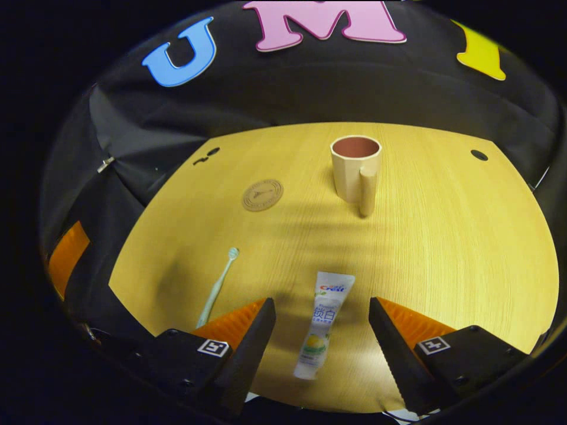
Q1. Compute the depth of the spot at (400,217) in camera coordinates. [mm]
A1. 262 mm

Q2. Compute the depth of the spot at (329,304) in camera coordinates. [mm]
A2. 204 mm

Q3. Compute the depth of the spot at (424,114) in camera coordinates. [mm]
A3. 367 mm

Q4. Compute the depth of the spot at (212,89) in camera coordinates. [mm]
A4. 469 mm

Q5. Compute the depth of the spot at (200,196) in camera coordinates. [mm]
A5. 478 mm

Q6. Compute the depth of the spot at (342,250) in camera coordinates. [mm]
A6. 260 mm

